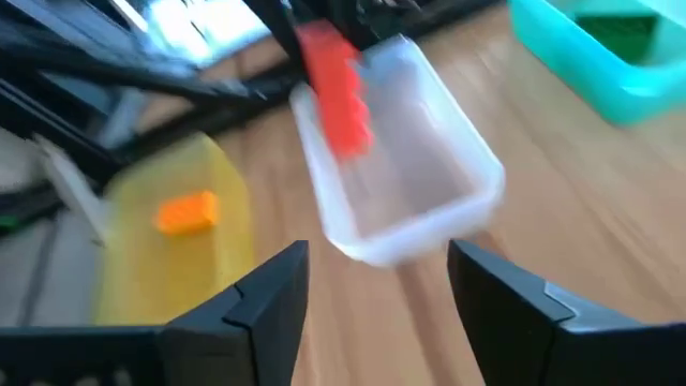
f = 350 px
Looking through the camera, the green block seen at x=622, y=33 is about 12.5 in away.
The spot at pixel x=259, y=328 appears at a camera distance of 2.5 in.
The distance from the camera to the spot at pixel x=428, y=246 is 11.2 in.
Looking through the camera, the spot at pixel x=606, y=243 is about 9.6 in away.
From where the picture was taken, the spot at pixel x=417, y=58 is about 12.7 in away.
The picture puts the spot at pixel x=527, y=171 at a depth of 11.5 in.
